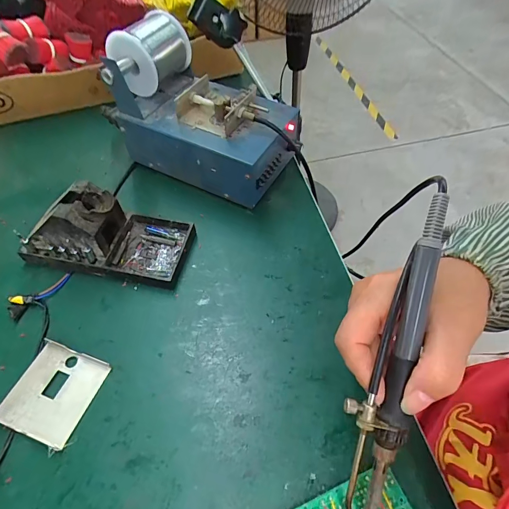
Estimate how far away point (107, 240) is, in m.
0.318
